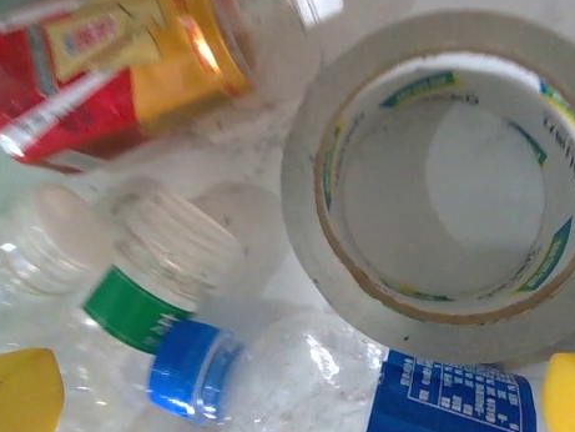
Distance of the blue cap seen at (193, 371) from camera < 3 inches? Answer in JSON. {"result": false}
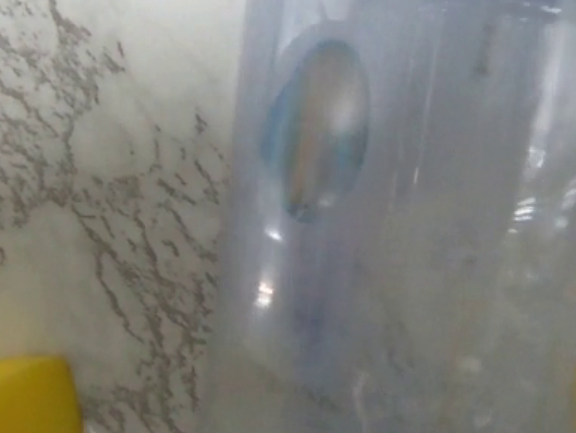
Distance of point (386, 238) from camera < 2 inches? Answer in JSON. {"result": false}
